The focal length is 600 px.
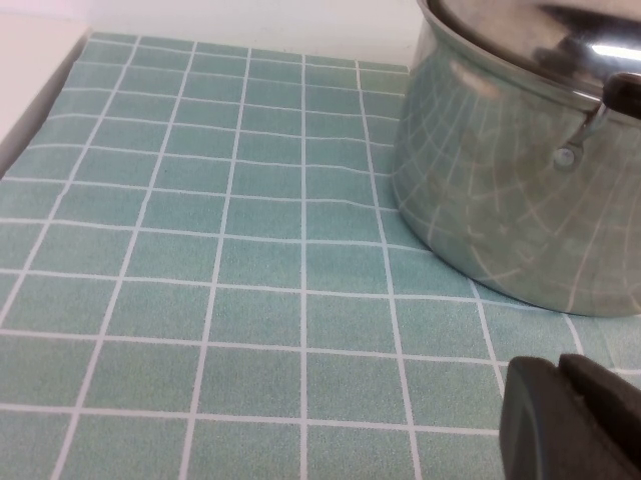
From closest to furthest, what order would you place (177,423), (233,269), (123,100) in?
(177,423), (233,269), (123,100)

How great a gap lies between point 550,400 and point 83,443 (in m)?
0.225

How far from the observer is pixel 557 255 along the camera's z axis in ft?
1.051

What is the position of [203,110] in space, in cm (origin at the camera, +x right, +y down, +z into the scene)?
(-9.1, -11.0, 48.6)

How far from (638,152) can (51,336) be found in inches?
11.25

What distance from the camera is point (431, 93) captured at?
0.329m

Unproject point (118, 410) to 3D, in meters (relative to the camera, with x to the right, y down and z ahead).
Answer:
(-0.090, 0.074, 0.275)

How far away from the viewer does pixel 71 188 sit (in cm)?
39.3

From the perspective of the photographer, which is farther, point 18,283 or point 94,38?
point 94,38

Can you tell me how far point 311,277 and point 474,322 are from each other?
95 mm

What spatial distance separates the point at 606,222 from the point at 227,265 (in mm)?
202

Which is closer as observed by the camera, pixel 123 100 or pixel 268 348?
pixel 268 348

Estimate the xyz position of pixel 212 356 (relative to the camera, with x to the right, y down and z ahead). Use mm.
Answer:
(-52, 55, 303)

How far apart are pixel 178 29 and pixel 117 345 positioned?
392 millimetres

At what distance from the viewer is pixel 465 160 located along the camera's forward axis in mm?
321

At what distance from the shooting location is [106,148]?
432 mm

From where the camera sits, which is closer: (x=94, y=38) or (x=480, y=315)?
(x=480, y=315)

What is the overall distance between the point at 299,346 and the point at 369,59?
1.236 feet

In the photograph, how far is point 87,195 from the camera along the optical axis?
0.389 meters

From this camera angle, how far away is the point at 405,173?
0.376 m

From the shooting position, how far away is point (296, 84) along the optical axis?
537 mm

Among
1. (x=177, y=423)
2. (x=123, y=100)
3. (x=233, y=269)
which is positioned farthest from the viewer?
(x=123, y=100)

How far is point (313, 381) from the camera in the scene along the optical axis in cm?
29.8
